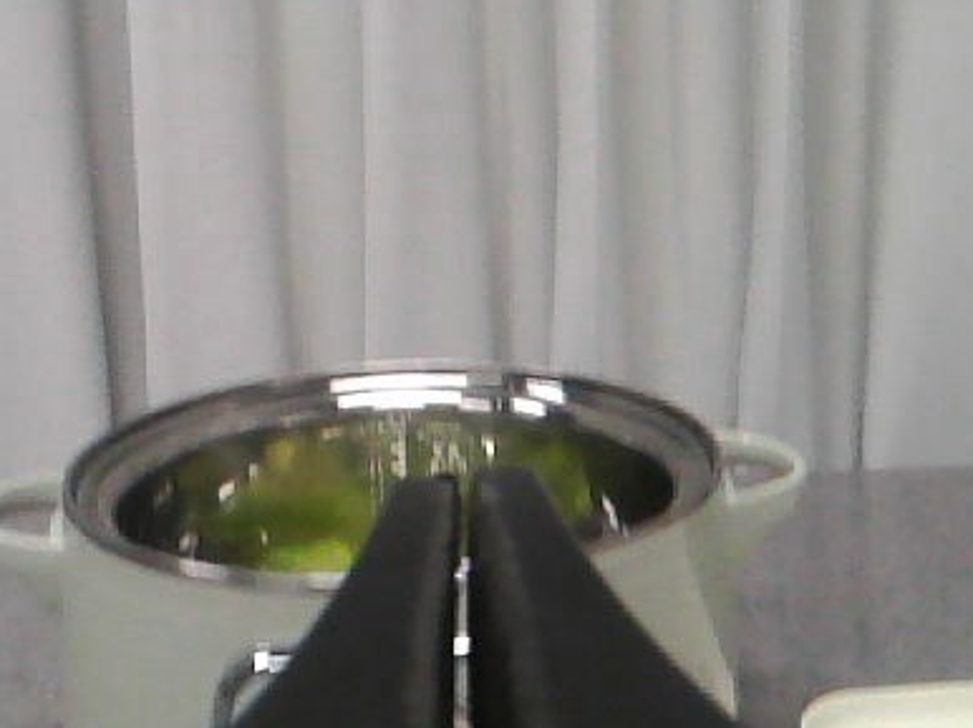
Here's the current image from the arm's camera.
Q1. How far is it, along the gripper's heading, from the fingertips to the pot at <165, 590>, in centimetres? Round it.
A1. 20

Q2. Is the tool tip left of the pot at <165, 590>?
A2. no

